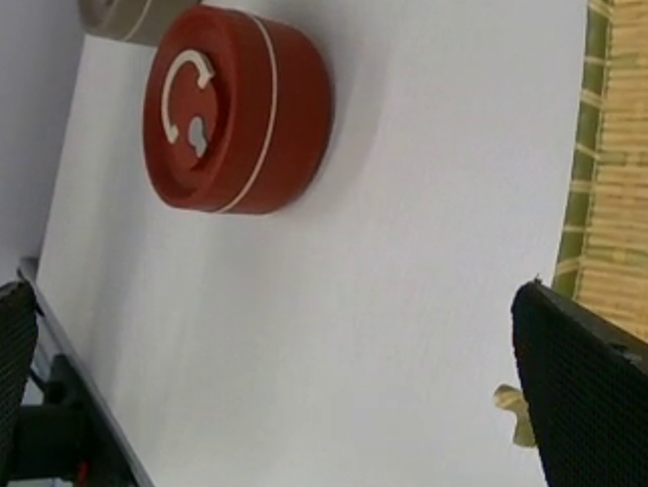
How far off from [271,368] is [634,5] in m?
0.28

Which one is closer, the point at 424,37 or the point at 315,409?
the point at 424,37

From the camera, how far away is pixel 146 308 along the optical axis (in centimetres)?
62.1

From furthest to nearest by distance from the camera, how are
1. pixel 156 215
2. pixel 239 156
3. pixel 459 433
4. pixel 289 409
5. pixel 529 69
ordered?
pixel 156 215 → pixel 289 409 → pixel 239 156 → pixel 459 433 → pixel 529 69

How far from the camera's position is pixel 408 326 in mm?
374

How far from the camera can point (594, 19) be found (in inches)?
11.23

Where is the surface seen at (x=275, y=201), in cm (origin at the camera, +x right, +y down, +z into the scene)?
(-2.8, -2.4, 44.5)

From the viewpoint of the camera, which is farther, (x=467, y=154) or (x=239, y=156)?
(x=239, y=156)

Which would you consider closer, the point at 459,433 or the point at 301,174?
the point at 459,433

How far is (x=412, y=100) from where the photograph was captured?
14.94 inches

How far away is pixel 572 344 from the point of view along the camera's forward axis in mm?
126

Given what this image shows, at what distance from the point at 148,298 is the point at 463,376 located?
339 mm

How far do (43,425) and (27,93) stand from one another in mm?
384

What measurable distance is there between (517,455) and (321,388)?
133mm

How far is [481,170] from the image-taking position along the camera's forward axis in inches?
13.44

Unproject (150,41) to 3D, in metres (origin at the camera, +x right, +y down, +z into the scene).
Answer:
(-0.135, -0.157, 0.599)

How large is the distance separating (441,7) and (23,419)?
494 millimetres

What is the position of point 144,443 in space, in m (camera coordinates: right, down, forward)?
(-0.137, 0.151, 0.606)

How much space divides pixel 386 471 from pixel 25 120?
65.5cm

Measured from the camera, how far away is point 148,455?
601 mm

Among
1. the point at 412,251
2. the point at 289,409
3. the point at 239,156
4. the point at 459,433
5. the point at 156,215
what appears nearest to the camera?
the point at 459,433

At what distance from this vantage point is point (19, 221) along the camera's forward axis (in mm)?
908

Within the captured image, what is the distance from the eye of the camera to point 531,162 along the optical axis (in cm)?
31.9
